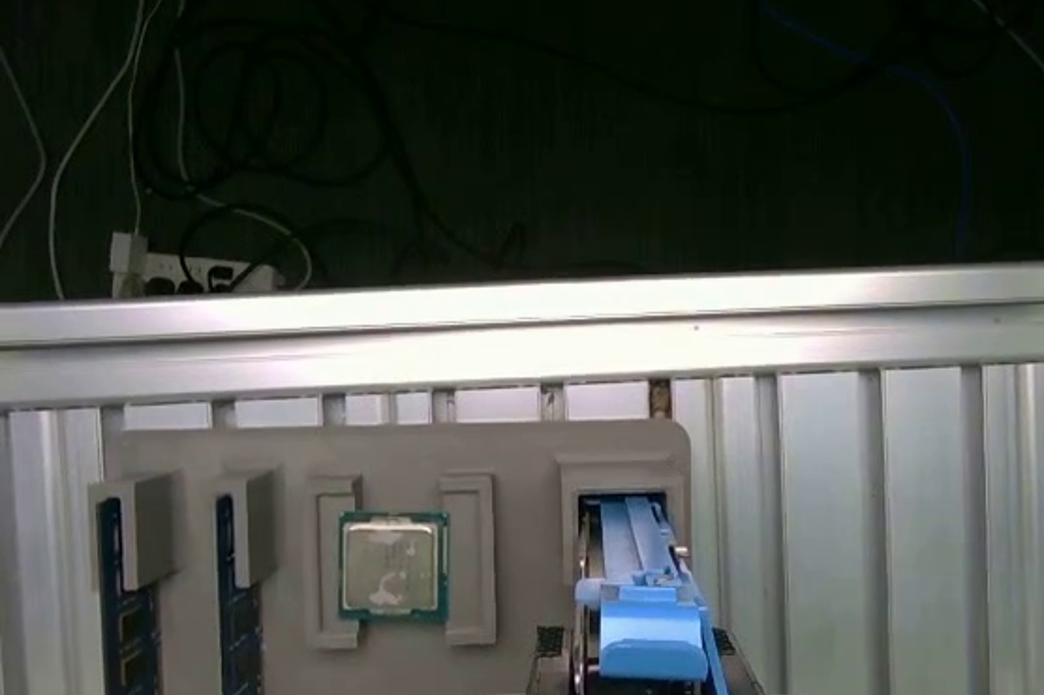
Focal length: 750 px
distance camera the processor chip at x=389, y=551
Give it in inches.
10.0in
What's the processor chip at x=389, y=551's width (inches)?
1.4in
